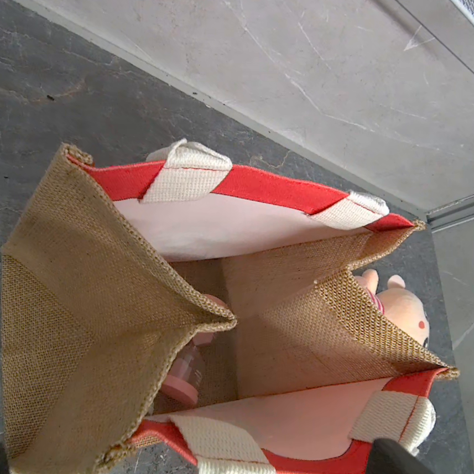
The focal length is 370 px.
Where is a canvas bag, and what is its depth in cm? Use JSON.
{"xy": [128, 239], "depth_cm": 17.3}
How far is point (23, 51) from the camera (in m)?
0.411
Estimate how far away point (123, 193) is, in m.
0.190
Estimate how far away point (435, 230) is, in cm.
81.8
